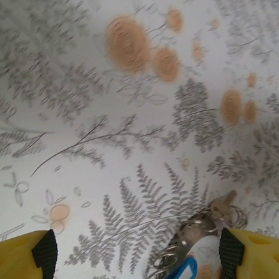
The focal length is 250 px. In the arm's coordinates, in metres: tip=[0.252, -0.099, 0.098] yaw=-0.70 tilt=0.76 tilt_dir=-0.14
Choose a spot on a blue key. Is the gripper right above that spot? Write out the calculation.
Blue key: pixel (181, 277)
Where the gripper would land: (54, 196)
Gap right in the image ≈ 0.120 m
Gap up in the image ≈ -0.103 m
Image right, in the arm's axes = (cos(yaw), sin(yaw)) = (cos(-0.70), sin(-0.70)) = (0.765, -0.644)
Image up, in the arm's axes = (-sin(yaw), cos(yaw)) = (0.644, 0.765)
Move = gap right × image right + gap up × image up = 0.120 × (0.765, -0.644) + (-0.103) × (0.644, 0.765) = (0.025, -0.156) m
Target = tip + move = (0.252, -0.099) + (0.025, -0.156) = (0.277, -0.255) m
Length of the move = √(0.025² + (-0.156)²) = 0.158 m
Lined up (within 0.02 m)? 0.158 ≥ 0.02, so no
